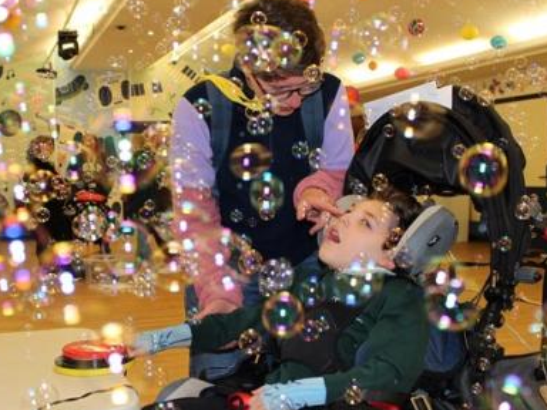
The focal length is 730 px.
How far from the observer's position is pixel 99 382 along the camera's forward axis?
49.1 inches

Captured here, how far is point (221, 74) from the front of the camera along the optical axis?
197 centimetres

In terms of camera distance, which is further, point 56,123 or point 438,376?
point 56,123

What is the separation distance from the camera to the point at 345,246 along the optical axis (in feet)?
5.37

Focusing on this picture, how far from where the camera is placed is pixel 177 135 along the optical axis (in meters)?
1.86

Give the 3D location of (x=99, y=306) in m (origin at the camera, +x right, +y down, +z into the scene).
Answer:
(-1.36, 0.80, 5.61)

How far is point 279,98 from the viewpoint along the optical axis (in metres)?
1.86

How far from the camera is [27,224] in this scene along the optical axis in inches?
307

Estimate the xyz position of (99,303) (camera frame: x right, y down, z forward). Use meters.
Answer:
(-1.40, 0.79, 5.76)

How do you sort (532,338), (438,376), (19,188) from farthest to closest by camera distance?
(19,188) > (532,338) > (438,376)

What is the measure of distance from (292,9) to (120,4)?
19.9ft

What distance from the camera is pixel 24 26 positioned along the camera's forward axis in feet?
29.3

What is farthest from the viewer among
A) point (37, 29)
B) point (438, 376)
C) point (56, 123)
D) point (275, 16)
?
point (56, 123)

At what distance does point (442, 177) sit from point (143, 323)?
3.59m

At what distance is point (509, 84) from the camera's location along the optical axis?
3.24 meters

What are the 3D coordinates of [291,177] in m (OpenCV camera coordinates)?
(0.05, -0.07, 1.96)

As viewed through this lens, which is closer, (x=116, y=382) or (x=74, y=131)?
(x=116, y=382)

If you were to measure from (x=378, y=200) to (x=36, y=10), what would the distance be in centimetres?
805

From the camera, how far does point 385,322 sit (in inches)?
59.3

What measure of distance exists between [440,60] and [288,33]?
340 inches

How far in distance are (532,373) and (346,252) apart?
0.44 m

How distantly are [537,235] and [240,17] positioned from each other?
2.88ft
